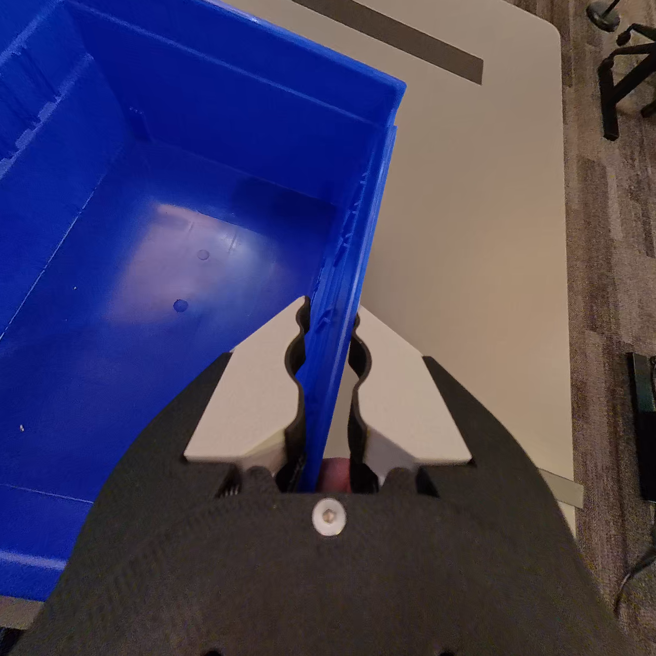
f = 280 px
<question>How long would a straight line from point (41, 507) to point (313, 256) be (cm)? Return JSON.</question>
<answer>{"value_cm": 22.9}</answer>
<question>Range to point (133, 287) (cm)? Return JSON.</question>
<answer>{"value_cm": 19.9}</answer>
<question>Depth-wise, which is further back, point (356, 314) or point (313, 256)? Return JSON.</question>
<answer>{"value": "point (313, 256)"}</answer>
<question>what is distance of point (152, 449) to the camera
(Unit: cm) Return JSON.</question>
<answer>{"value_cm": 6.5}</answer>
<question>Estimate how far from the lens point (41, 507) is. (Unit: cm) Return JSON.</question>
<answer>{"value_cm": 15.0}</answer>
<question>how far is it point (133, 287) to point (353, 125)
(Unit: cm) Return JSON.</question>
<answer>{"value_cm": 19.1}</answer>
<question>Distance from camera: which is greater, point (297, 51) or point (353, 125)? Return JSON.</question>
<answer>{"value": "point (353, 125)"}</answer>
